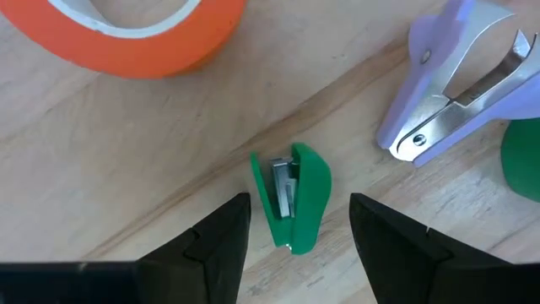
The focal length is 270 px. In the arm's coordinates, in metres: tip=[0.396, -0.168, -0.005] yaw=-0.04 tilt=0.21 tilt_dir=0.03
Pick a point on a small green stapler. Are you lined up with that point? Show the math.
Small green stapler: at (293, 201)
Going straight down, the gripper lands at: (297, 202)
Error right in the image ≈ -0.007 m
Error up in the image ≈ 0.011 m
Image right, in the arm's axes = (cos(yaw), sin(yaw)) = (cos(-0.04), sin(-0.04)) = (0.999, -0.040)
Image up, in the arm's axes = (-sin(yaw), cos(yaw)) = (0.040, 0.999)
Move = error right × image right + error up × image up = -0.007 × (0.999, -0.040) + 0.011 × (0.040, 0.999) = (-0.007, 0.011) m
Goal = tip + move = (0.396, -0.168) + (-0.007, 0.011) = (0.389, -0.157) m
Distance to move = √((-0.007)² + 0.011²) = 0.013 m
Lined up (within 0.02 m)? 0.013 < 0.02, so yes
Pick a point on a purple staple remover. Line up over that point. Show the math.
Purple staple remover: at (438, 93)
Going straight down, the gripper lands at: (297, 202)
Error right in the image ≈ 0.038 m
Error up in the image ≈ 0.045 m
Image right, in the arm's axes = (cos(yaw), sin(yaw)) = (cos(-0.04), sin(-0.04)) = (0.999, -0.040)
Image up, in the arm's axes = (-sin(yaw), cos(yaw)) = (0.040, 0.999)
Move = error right × image right + error up × image up = 0.038 × (0.999, -0.040) + 0.045 × (0.040, 0.999) = (0.040, 0.043) m
Goal = tip + move = (0.396, -0.168) + (0.040, 0.043) = (0.436, -0.125) m
Distance to move = √(0.040² + 0.043²) = 0.059 m
Lined up already (within 0.02 m)? 0.059 ≥ 0.02, so no
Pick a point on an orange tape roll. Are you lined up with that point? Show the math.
Orange tape roll: at (143, 34)
Going straight down, the gripper lands at: (297, 202)
Error right in the image ≈ -0.044 m
Error up in the image ≈ 0.059 m
Image right, in the arm's axes = (cos(yaw), sin(yaw)) = (cos(-0.04), sin(-0.04)) = (0.999, -0.040)
Image up, in the arm's axes = (-sin(yaw), cos(yaw)) = (0.040, 0.999)
Move = error right × image right + error up × image up = -0.044 × (0.999, -0.040) + 0.059 × (0.040, 0.999) = (-0.042, 0.061) m
Goal = tip + move = (0.396, -0.168) + (-0.042, 0.061) = (0.354, -0.107) m
Distance to move = √((-0.042)² + 0.061²) = 0.074 m
Lined up (within 0.02 m)? 0.074 ≥ 0.02, so no
